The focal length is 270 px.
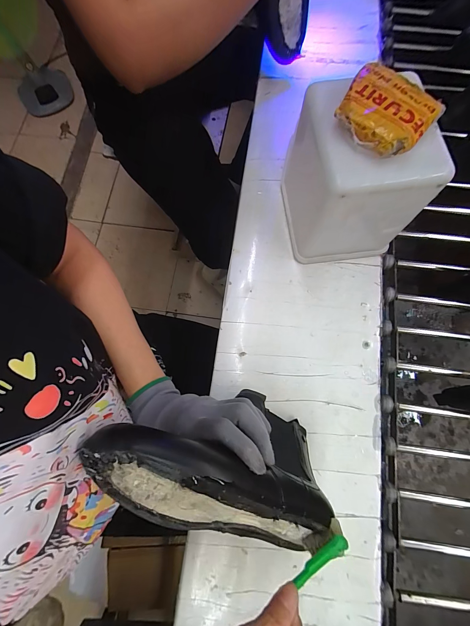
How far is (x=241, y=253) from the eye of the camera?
0.42m

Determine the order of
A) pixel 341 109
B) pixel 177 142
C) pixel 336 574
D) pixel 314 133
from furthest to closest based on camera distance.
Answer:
pixel 177 142
pixel 314 133
pixel 336 574
pixel 341 109

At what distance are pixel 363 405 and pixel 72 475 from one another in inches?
13.26

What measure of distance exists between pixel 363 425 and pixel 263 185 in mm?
396

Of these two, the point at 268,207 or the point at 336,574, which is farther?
the point at 268,207

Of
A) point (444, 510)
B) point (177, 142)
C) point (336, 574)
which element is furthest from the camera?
point (177, 142)

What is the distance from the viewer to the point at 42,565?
17.6 cm

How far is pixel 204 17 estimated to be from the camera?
0.29 metres

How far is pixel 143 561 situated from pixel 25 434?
2.744 ft

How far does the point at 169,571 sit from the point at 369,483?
697 mm

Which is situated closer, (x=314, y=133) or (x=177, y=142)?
(x=314, y=133)

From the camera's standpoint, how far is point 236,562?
0.32 metres

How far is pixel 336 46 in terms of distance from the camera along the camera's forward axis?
0.53 metres

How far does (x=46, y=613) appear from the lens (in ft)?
3.09

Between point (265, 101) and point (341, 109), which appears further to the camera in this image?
point (265, 101)

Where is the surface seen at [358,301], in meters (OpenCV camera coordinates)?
(0.183, -0.017, 0.401)

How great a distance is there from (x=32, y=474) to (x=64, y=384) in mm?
53

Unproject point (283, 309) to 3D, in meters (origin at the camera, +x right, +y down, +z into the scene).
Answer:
(0.072, -0.005, 0.400)

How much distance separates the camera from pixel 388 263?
44.7 cm

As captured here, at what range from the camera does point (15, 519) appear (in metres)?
0.16

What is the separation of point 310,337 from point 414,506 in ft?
1.35

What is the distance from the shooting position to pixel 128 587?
2.387 ft

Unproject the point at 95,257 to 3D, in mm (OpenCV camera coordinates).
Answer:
(-156, -63, 302)
